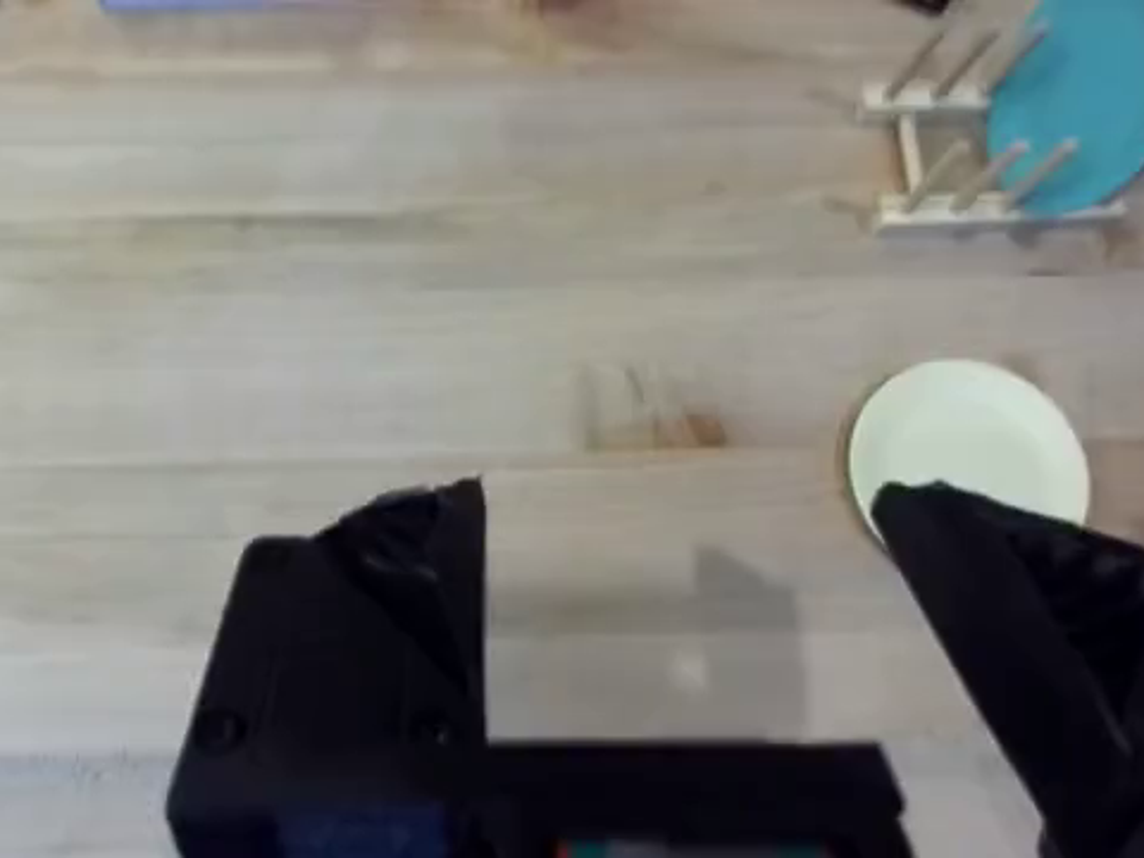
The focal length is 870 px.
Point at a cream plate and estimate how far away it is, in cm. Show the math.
Position in the image: (968, 442)
Opposite edges: (845, 458), (1075, 434)
Apparent span = √((1075 - 845)² + (458 - 434)²) = 231 px
Physical span ≈ 11.4 cm
Distance from the camera = focal length × physical span / apparent span = 870 × 11.4 / 231 = 42.9 cm
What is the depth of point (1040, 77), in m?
0.436
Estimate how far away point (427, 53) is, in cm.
49.6
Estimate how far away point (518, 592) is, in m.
0.419
